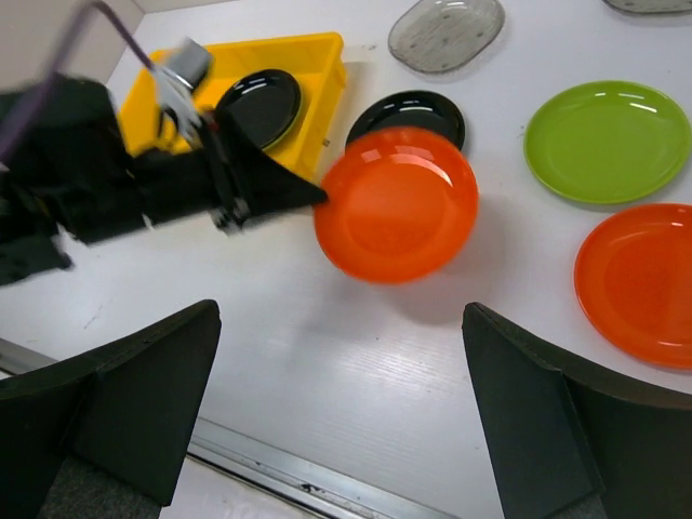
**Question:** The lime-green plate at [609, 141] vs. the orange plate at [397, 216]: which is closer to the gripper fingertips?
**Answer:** The orange plate.

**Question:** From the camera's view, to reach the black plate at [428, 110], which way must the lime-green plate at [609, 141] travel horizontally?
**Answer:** Left.

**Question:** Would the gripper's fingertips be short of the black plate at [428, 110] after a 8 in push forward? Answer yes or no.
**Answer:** Yes.

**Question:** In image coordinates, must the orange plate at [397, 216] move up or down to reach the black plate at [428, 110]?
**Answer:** Up.

